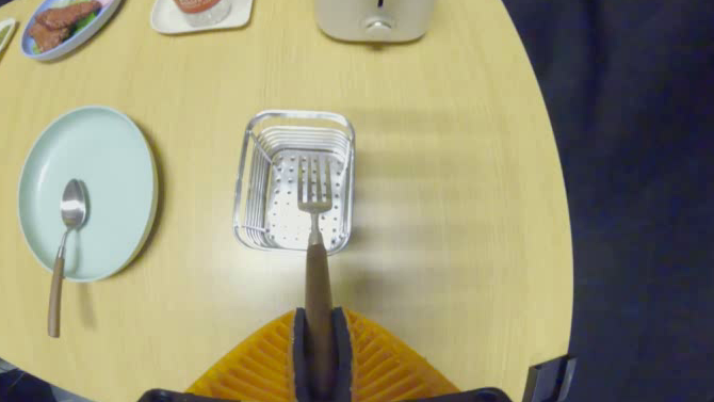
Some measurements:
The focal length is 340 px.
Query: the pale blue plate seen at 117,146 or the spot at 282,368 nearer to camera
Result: the spot at 282,368
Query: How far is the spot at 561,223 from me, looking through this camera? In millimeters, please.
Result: ~311mm
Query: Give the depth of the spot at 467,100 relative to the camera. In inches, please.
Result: ~13.3in
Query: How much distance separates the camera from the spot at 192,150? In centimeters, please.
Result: ~30.6cm
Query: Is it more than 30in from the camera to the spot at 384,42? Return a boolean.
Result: false
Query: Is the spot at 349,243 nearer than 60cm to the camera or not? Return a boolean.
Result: true
